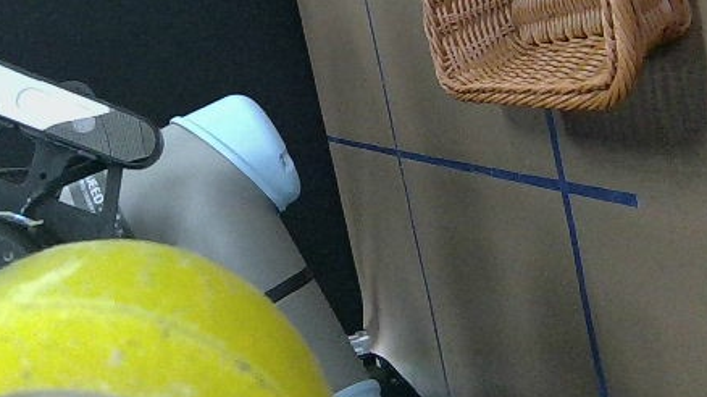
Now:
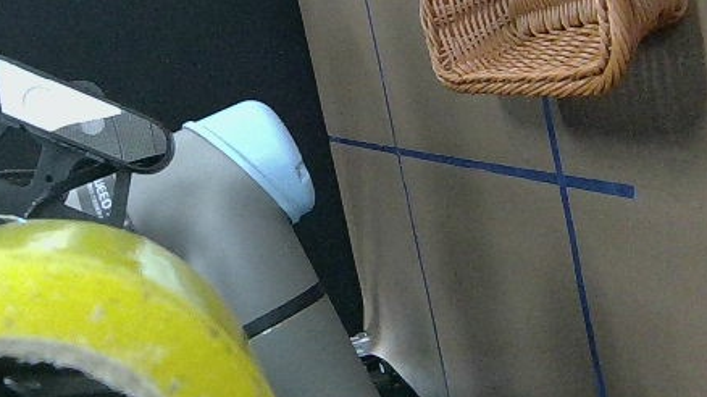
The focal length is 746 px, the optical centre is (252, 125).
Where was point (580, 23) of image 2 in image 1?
[584, 34]
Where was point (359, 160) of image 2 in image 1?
[358, 161]
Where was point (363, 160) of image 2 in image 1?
[363, 161]
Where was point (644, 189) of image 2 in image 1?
[647, 198]
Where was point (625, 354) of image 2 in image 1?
[627, 359]
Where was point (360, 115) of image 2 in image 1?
[360, 117]
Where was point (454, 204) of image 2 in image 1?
[455, 207]
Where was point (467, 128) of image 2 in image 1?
[468, 133]
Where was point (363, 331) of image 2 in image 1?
[363, 329]
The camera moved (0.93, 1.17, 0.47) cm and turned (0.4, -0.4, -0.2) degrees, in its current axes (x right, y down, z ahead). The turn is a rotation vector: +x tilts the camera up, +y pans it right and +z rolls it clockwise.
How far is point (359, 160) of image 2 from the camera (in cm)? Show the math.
In image 1: (358, 161)
Lens distortion: small
With the camera's turn undone = (358, 161) rotated by (-0.4, 0.4, 0.2) degrees = (363, 167)
Parallax in y = 167 - 160 = 7 px, too small to triangulate
Estimated depth ≈ 120.3 cm
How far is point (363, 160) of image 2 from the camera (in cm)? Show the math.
In image 1: (363, 161)
Lens distortion: small
With the camera's turn undone = (363, 161) rotated by (-0.4, 0.4, 0.2) degrees = (368, 167)
Parallax in y = 167 - 160 = 7 px, too small to triangulate
Estimated depth ≈ 116.9 cm
